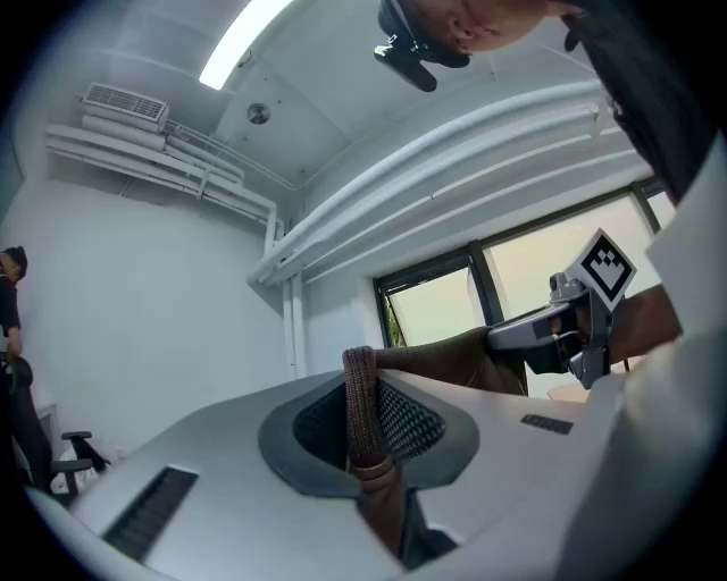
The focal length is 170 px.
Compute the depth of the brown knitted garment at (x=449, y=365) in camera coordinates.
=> 0.5 ft
